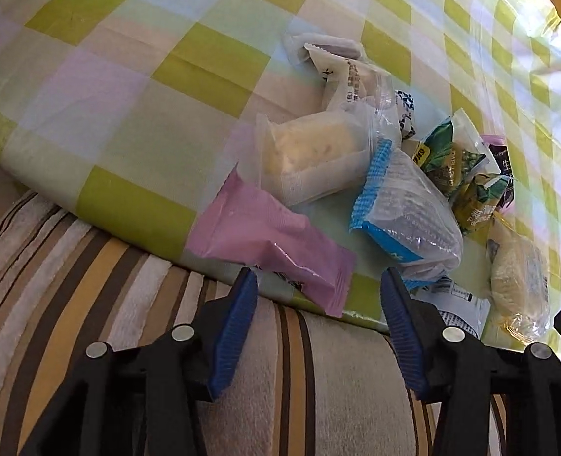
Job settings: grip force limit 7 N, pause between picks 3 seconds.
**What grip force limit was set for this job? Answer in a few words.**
7 N

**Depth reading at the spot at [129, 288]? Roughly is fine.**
4 inches.

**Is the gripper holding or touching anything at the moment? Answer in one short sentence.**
It isn't holding anything between its jaws.

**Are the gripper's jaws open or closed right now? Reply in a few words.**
They are open.

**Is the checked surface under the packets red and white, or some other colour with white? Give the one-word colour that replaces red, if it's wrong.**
Green

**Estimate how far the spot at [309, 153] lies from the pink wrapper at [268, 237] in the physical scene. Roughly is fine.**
2 inches.

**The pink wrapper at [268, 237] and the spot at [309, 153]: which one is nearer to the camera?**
The pink wrapper.

